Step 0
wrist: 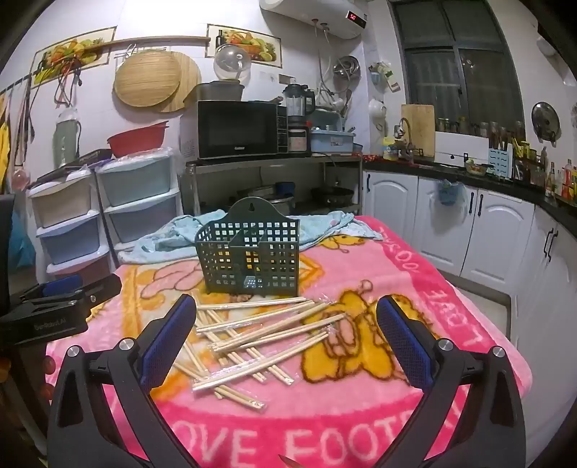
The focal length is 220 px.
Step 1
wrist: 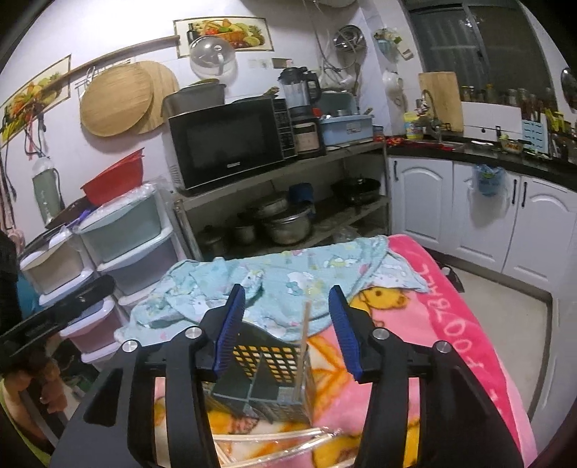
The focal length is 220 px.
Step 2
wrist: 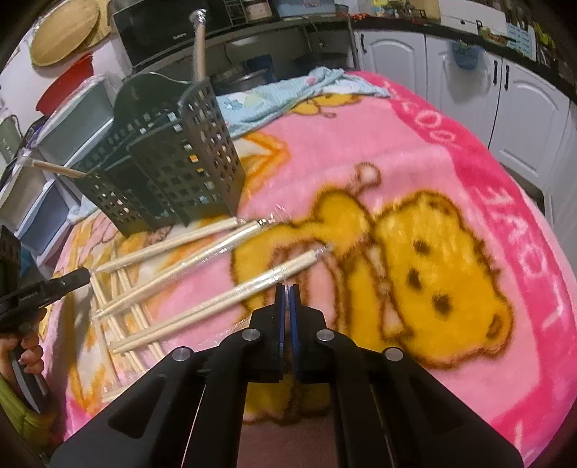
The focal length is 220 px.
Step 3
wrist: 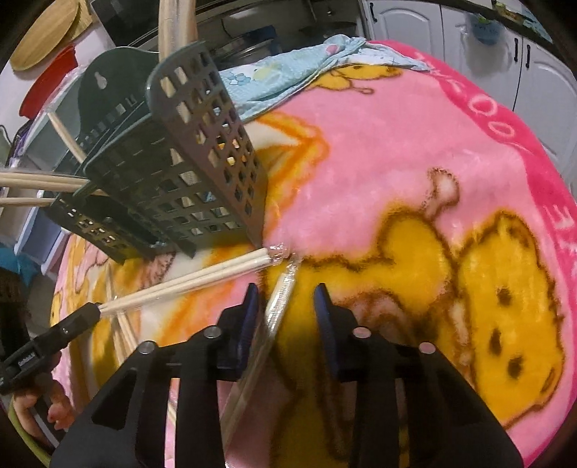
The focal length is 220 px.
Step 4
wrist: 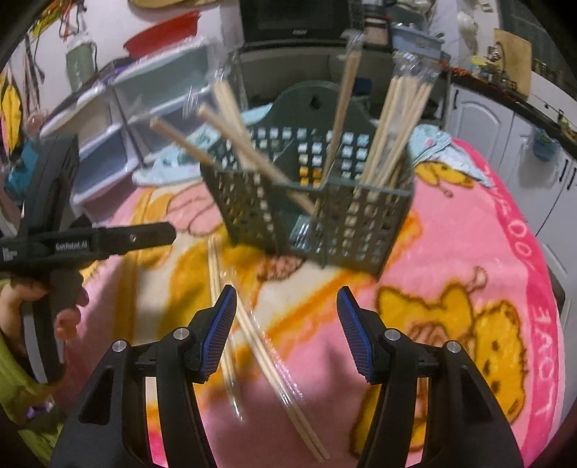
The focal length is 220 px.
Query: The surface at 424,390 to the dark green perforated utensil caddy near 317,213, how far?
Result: 7.2 inches
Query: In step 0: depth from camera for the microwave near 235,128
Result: 34.0 inches
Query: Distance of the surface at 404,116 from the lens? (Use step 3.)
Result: 6.6 inches
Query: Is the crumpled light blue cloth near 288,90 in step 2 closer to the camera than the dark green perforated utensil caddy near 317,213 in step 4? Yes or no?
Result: no
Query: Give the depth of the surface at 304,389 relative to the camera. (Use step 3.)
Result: 3.8 inches
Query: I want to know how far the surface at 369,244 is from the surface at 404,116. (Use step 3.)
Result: 5.7 inches
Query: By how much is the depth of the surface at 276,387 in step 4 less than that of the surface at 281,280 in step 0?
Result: 8.8 inches
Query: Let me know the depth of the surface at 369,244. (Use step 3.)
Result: 4.8 inches
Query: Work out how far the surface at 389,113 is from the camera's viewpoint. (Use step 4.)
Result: 6.1 inches
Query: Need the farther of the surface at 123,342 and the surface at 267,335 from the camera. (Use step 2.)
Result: the surface at 123,342
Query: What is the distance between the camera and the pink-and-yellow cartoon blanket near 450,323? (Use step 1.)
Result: 11.7 inches
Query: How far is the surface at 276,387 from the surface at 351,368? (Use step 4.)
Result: 2.5 inches
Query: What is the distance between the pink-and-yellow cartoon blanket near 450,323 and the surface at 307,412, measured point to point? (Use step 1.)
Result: 11.5 inches
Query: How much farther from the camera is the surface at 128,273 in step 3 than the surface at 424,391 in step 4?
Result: 2.0 inches
